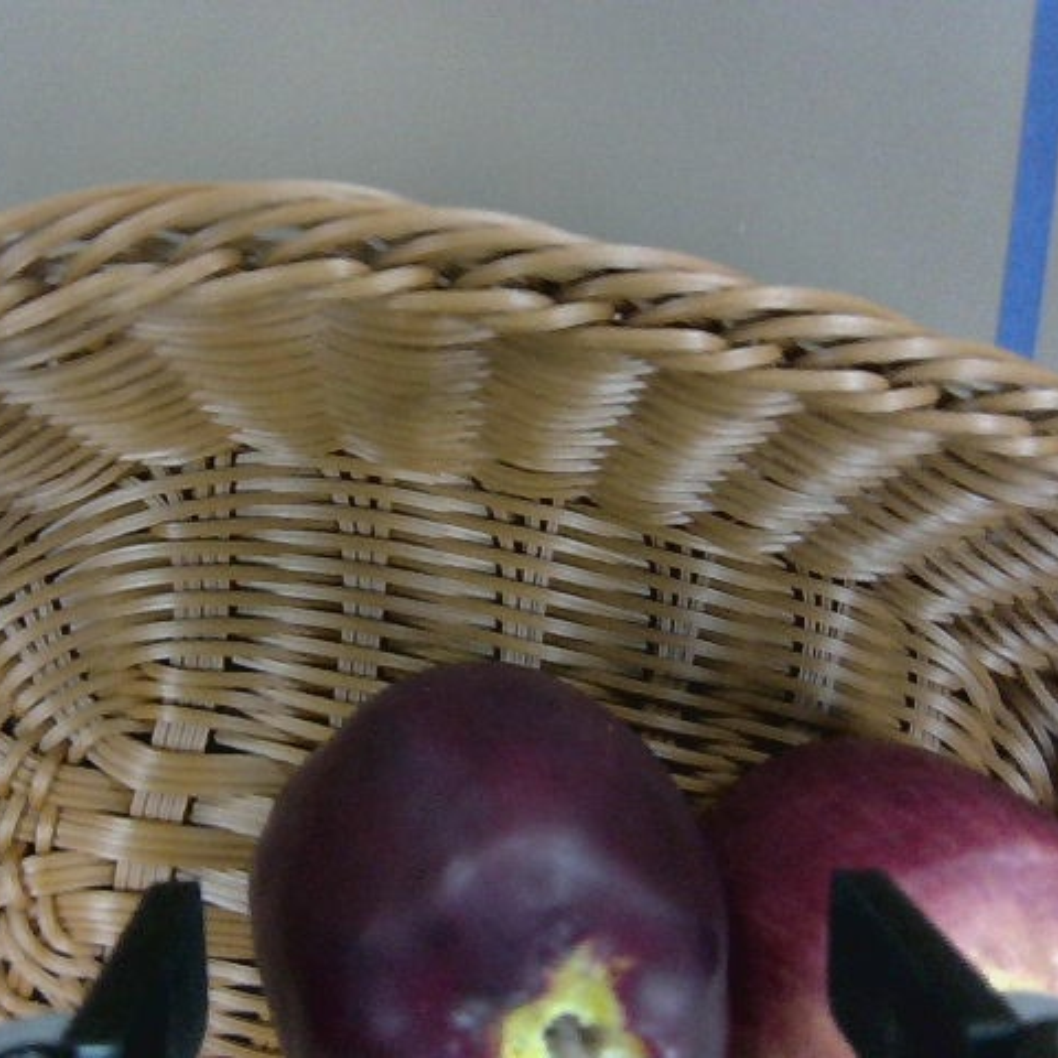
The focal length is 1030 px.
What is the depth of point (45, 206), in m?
0.141
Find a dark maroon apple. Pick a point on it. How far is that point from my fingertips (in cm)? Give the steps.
Where the fingertips would meet: at (509, 898), depth ~ 16.0 cm
Dark maroon apple: at (486, 880), depth ~ 14.4 cm
Ahead = object depth - fingertip depth = 14.4 - 16.0 = -1.6 cm
Right of the fingertips ~ -0.5 cm
Down from the fingertips ~ -0.8 cm
Distance = sqrt(ahead**2 + right**2 + down**2) = sqrt((-1.6)**2 + (-0.5)**2 + (-0.8)**2) = 1.9 cm
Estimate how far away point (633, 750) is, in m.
0.168
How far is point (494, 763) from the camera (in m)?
0.153
